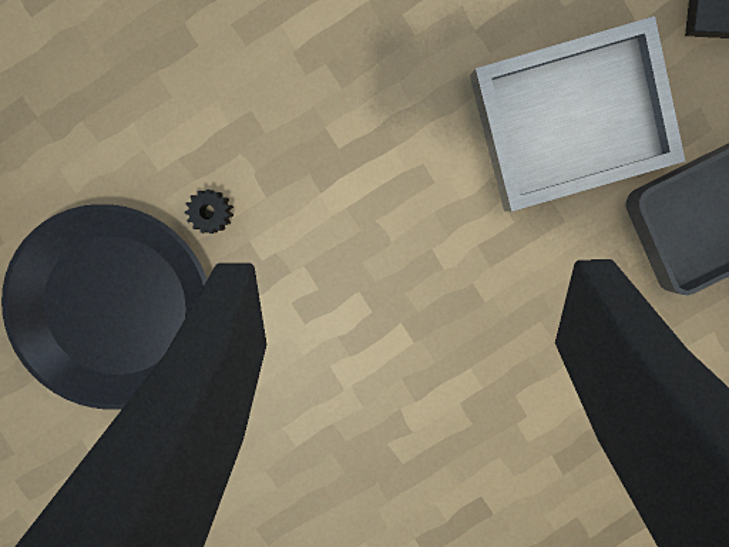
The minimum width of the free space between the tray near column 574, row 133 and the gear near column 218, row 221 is 16.8 cm.
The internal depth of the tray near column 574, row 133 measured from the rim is 0.8 cm.
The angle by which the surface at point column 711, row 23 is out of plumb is 89 degrees.
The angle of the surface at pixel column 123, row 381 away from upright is 61 degrees.
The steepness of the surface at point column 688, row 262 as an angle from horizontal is 0 degrees.
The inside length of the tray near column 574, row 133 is 9.6 cm.
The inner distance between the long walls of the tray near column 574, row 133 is 7.3 cm.
